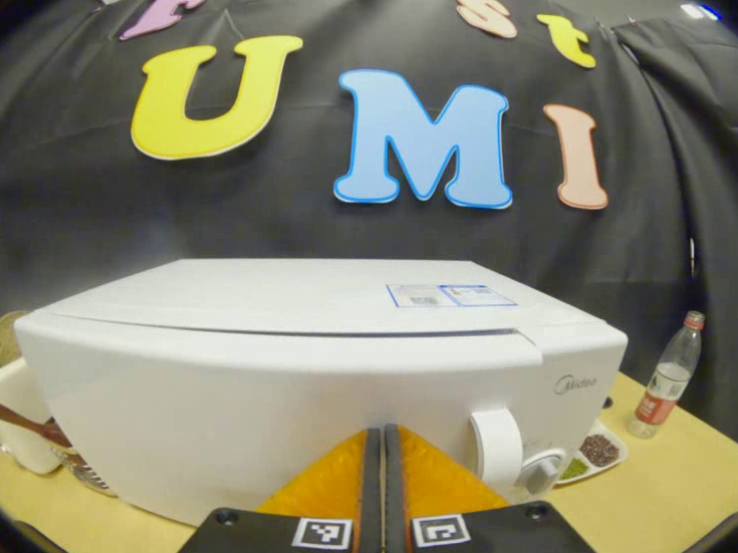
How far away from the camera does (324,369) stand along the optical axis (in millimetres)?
134

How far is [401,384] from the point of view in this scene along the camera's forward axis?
137 millimetres

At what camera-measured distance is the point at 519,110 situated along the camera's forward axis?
581mm

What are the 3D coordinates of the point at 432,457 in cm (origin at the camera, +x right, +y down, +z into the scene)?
(2.5, 8.3, 11.0)

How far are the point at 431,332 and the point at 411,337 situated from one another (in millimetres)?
13

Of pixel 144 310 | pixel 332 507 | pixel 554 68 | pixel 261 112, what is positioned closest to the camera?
pixel 332 507

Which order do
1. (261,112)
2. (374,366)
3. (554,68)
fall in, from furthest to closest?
(554,68), (261,112), (374,366)

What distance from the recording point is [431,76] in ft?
1.786

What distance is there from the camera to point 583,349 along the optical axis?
14.7 cm

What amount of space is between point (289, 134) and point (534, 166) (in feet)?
1.671

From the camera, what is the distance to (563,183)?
60.6cm

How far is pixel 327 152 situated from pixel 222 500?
0.578 meters

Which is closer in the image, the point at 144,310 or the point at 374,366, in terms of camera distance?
the point at 374,366

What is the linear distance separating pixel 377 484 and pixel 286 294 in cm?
17.0

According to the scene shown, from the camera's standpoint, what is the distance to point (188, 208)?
1.636 feet

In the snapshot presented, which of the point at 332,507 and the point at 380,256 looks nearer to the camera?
the point at 332,507

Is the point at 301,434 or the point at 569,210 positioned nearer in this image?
the point at 301,434

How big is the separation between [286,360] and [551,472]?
0.196 meters

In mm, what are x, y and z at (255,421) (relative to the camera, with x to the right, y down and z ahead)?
(-57, 81, 137)

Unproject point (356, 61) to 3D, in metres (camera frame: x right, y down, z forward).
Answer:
(-0.028, -0.499, 0.517)

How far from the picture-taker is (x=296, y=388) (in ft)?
0.440

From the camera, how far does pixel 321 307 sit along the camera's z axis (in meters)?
0.202
